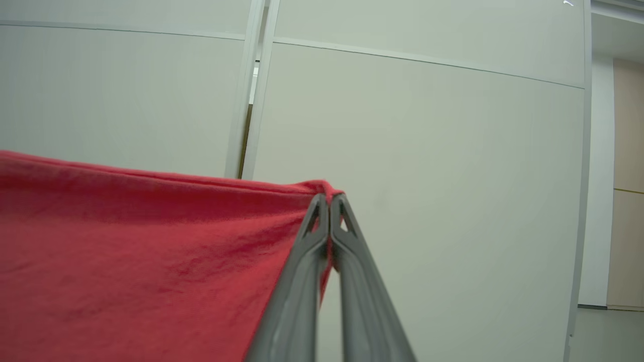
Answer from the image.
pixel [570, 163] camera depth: 75.1 cm.
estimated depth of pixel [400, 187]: 73.3 cm.
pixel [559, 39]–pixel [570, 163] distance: 42.6 cm.
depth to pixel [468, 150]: 74.7 cm.
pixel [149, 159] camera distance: 74.4 cm.
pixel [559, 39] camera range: 79.5 cm.
